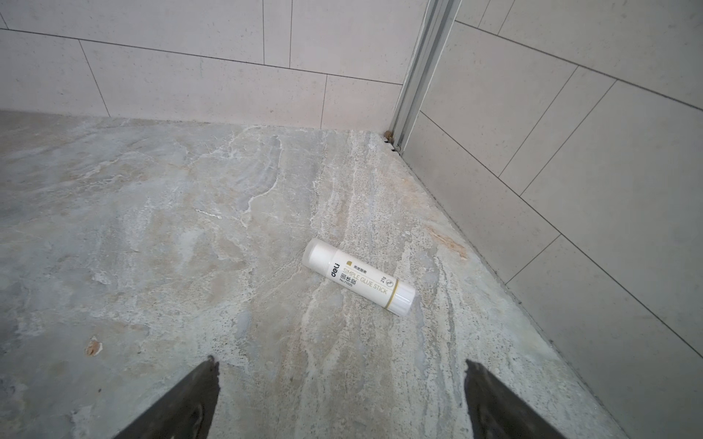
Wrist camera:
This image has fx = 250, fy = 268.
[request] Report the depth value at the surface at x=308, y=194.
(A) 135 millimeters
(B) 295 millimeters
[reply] B
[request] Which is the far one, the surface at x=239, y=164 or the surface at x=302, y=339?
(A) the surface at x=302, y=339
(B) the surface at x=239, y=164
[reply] B
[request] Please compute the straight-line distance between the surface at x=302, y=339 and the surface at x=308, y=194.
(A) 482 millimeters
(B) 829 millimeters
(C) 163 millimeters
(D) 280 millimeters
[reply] C
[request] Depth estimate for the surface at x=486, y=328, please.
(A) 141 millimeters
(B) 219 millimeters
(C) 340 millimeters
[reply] B
